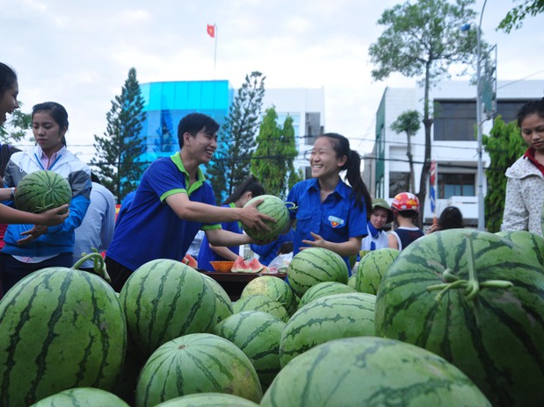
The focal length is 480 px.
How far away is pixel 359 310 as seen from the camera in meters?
1.33

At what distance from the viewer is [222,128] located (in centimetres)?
3231

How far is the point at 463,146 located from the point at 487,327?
3691 centimetres

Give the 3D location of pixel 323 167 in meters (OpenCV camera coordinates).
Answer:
(0.44, -0.31, 4.10)

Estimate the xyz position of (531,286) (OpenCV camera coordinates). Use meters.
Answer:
(0.50, 0.16, 0.92)

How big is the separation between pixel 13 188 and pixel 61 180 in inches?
18.6

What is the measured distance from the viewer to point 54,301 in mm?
1162

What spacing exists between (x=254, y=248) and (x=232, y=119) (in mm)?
25146

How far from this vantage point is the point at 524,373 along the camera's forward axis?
2.86 ft

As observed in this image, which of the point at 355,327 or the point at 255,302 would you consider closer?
the point at 355,327

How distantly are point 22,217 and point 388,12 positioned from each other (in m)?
27.0

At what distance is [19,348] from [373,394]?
2.79 ft

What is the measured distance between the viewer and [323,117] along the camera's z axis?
46524 millimetres

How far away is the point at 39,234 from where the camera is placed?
11.5 feet

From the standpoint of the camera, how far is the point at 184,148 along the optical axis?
4.02 meters

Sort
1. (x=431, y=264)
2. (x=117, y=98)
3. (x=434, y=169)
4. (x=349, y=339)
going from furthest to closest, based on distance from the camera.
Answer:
(x=117, y=98) → (x=434, y=169) → (x=431, y=264) → (x=349, y=339)

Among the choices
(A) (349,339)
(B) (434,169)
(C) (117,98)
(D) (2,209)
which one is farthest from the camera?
(C) (117,98)

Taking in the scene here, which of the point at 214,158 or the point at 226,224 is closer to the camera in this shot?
the point at 226,224

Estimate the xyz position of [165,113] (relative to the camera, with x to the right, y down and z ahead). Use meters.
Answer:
(-8.45, -7.16, 37.67)

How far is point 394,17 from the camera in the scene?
2645 cm

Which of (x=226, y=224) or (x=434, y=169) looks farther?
(x=434, y=169)

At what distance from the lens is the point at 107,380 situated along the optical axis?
1.17 metres

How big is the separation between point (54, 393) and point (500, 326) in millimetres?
964
